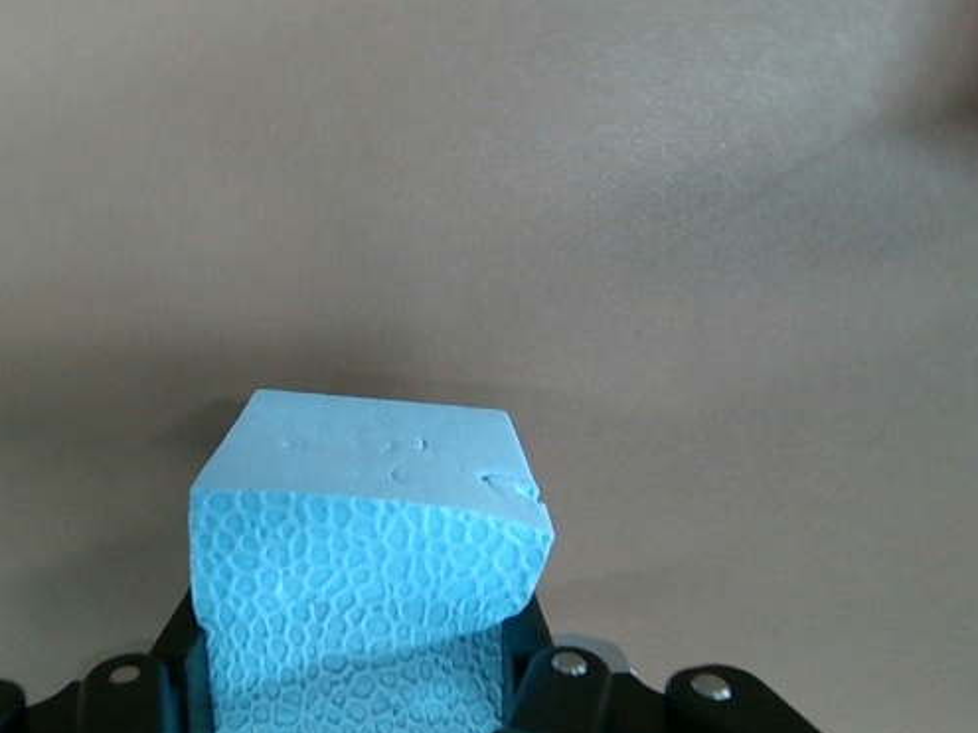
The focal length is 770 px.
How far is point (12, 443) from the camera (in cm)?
21.8
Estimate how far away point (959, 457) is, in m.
0.21
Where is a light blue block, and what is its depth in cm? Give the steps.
Pixel: (372, 536)
Edges: (195, 590), (534, 587)
Apparent size = √((534 − 195)² + (590 − 587)²) = 339 px
Real size ≈ 5.7 cm
Depth = focal length × real size ÷ apparent size = 770 × 5.7 ÷ 339 = 12.9 cm
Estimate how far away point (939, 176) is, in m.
0.20
